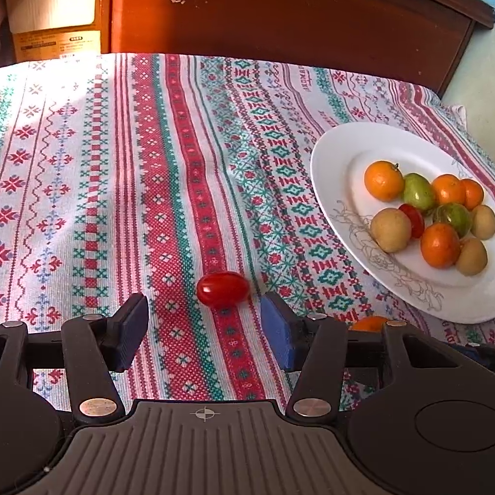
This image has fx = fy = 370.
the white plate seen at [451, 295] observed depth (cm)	19.5
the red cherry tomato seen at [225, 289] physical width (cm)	1.8
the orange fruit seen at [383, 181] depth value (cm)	23.8
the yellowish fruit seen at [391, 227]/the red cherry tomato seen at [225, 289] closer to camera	red cherry tomato
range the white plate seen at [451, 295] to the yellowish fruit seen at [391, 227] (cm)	6.4
